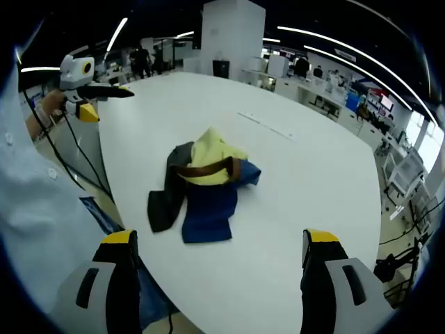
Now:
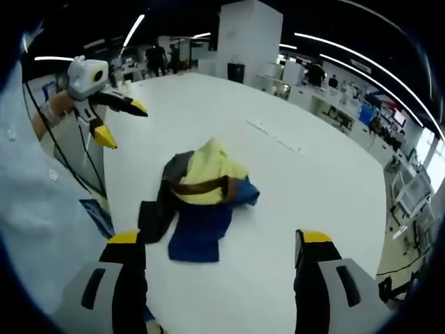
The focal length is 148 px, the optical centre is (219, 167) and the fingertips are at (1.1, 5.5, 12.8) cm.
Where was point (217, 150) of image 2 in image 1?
[217, 138]
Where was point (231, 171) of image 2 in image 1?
[233, 154]
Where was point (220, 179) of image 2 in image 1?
[224, 161]
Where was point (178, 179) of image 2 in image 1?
[185, 164]
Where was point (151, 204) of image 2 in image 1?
[159, 193]
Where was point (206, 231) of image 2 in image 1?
[216, 211]
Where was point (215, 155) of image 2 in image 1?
[216, 142]
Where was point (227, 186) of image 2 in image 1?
[232, 166]
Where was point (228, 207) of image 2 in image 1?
[233, 187]
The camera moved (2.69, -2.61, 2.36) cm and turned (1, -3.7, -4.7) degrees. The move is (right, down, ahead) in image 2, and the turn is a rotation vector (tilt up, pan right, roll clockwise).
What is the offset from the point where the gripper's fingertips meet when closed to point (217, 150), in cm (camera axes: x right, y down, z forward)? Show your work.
Match in image 1: (217, 138)
Lens distortion: small
Without the rotation = (217, 138) rotated by (-1, 3.7, 4.7) degrees = (229, 141)
Shift in x = 229 - 217 = 12 px
Pixels from centre = 229 - 219 = 10 px
Depth = (focal length * move right - pixels from centre * move ahead) / shift = (148 * 2.69 - 10 * 2.36) / 12 = (398.12 - 23.6) / 12 = 374.52 / 12 = 31.2 cm
Right of the camera = (x - centre x) * depth / focal length = (217 - 219) * 31.2 / 148 = -0.4 cm
Down from the camera = (y - centre y) * depth / focal length = (150 - 167) * 31.2 / 148 = -3.6 cm
Offset = (right, down, depth) - fingertips = (-0.4, -3.6, 31.2) - (1.1, 5.5, 12.8) = (-1.5, -9.1, 18.4) cm
Would the fingertips close on that exact spot? no
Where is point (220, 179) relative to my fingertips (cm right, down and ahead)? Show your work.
Match in image 1: (224, 161)
Lens distortion: small
Without the rotation = (224, 161) rotated by (-1, 3.7, 4.7) degrees = (234, 164)
Shift in y = 164 - 179 = -15 px
Pixels from centre = 164 - 167 = -3 px
Depth = (focal length * move down - pixels from centre * move ahead) / shift = (148 * (-2.61) - (-3) * 2.36) / (-15) = (-386.28 - (-7.08)) / (-15) = -379.2 / (-15) = 25.3 cm
Right of the camera = (x - centre x) * depth / focal length = (220 - 219) * 25.3 / 148 = 0.2 cm
Down from the camera = (y - centre y) * depth / focal length = (179 - 167) * 25.3 / 148 = 2.1 cm
Offset = (right, down, depth) - fingertips = (0.2, 2.1, 25.3) - (1.1, 5.5, 12.8) = (-0.9, -3.4, 12.5) cm
Would the fingertips close on that exact spot? no
